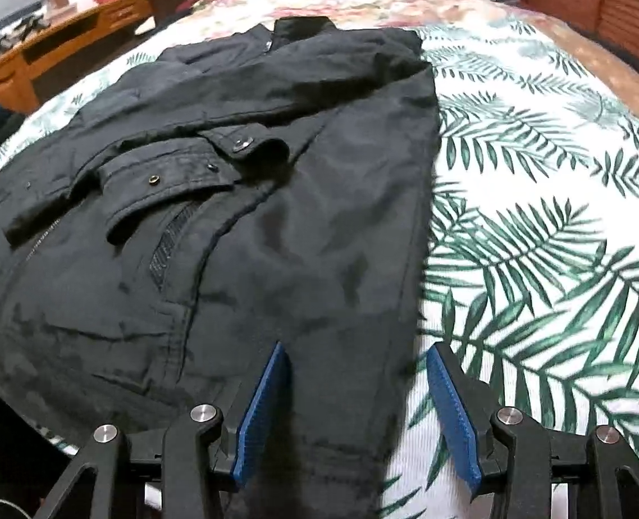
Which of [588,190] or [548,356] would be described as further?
[588,190]

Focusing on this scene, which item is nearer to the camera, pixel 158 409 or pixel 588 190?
pixel 158 409

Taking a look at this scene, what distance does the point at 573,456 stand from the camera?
5.6 centimetres

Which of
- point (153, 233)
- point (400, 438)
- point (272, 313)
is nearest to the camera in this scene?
point (400, 438)

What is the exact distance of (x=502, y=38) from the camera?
44.9cm

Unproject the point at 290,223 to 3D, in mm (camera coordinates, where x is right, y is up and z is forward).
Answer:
(-15, 18, 176)

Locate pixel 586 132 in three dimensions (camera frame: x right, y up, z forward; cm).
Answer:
(24.1, 11.8, 23.2)

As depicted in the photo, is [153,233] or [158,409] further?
[153,233]

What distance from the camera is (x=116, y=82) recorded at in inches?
18.18

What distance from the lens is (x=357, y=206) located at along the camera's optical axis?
0.594 feet

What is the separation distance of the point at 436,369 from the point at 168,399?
10.9 cm

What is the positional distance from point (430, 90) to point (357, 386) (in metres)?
0.274

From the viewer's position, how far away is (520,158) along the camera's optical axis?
223 mm

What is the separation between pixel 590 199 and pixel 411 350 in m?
0.166

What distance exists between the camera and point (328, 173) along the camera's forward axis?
212mm

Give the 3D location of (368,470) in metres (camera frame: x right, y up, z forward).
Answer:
(0.015, -0.072, 0.102)

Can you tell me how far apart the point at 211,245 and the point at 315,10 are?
42.73 inches

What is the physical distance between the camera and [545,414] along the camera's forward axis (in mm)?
102

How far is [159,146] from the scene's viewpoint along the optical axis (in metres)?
0.232

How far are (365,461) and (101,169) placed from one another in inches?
10.02

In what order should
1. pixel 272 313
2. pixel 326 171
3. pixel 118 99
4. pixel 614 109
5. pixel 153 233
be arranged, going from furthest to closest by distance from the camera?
1. pixel 118 99
2. pixel 614 109
3. pixel 326 171
4. pixel 153 233
5. pixel 272 313

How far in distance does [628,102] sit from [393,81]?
0.970 feet

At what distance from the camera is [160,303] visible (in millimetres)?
147
